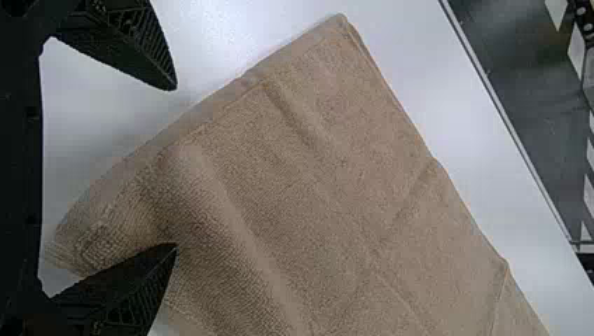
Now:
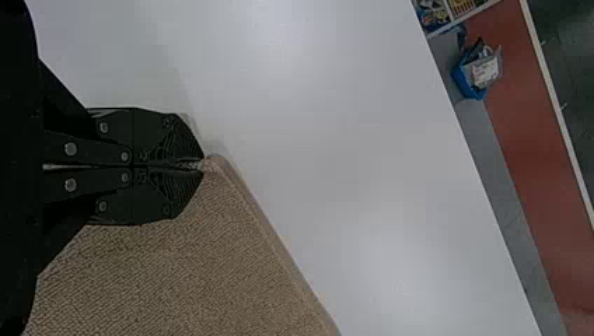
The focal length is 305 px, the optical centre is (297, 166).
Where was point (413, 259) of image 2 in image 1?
[452, 124]
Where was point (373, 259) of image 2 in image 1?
[434, 121]
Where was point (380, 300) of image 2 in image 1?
[443, 146]
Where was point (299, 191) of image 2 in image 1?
[391, 77]
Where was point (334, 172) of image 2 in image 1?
[403, 68]
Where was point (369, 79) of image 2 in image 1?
[404, 15]
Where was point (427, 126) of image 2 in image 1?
[438, 45]
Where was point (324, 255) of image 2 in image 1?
[411, 115]
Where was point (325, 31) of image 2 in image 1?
out of view
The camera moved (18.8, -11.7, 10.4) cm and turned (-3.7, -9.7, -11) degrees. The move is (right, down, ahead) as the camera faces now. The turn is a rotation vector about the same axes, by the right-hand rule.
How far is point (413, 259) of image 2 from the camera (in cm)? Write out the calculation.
Same point in image 1: (452, 124)
Lens distortion: small
With the camera's turn undone = (452, 124) rotated by (3.7, 9.7, 11) degrees = (533, 137)
Parallax in y = 137 − 259 = -122 px
Pixels from centre = 137 − 166 = -29 px
Depth = (focal length × move down − pixels from centre × move ahead) ÷ parallax = (305 × (-11.7) − (-29) × 10.4) ÷ (-122) = (-3568.5 − (-301.6)) ÷ (-122) = -3266.9 ÷ (-122) = 26.8 cm
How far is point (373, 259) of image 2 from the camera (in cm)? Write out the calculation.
Same point in image 1: (434, 121)
Lens distortion: small
With the camera's turn undone = (434, 121) rotated by (3.7, 9.7, 11) degrees = (512, 131)
Parallax in x = 512 − 373 = 139 px
Pixels from centre = 512 − 297 = 215 px
Depth = (focal length × move right − pixels from centre × move ahead) ÷ parallax = (305 × 18.8 − 215 × 10.4) ÷ 139 = (5734 − 2236) ÷ 139 = 3498 ÷ 139 = 25.2 cm
